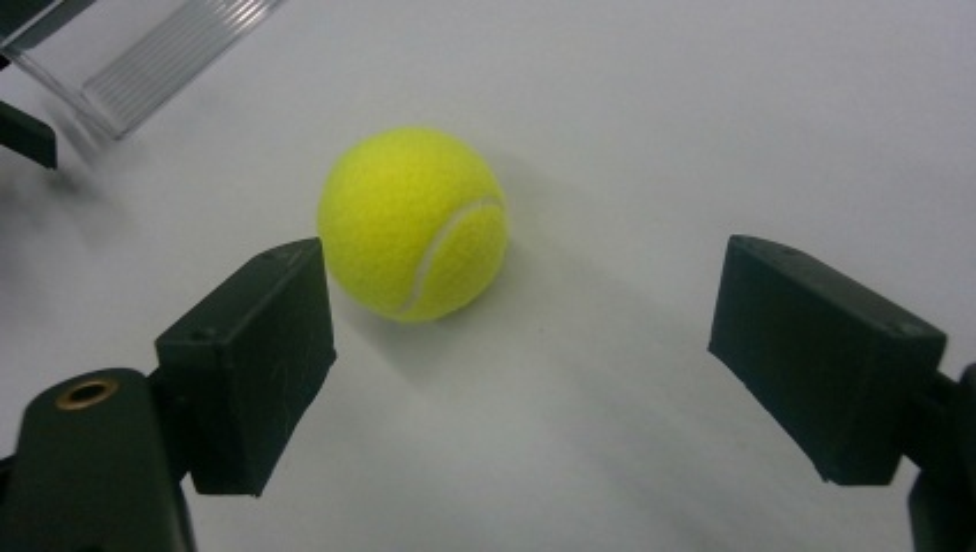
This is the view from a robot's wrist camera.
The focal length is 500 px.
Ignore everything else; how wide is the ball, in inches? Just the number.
2.4
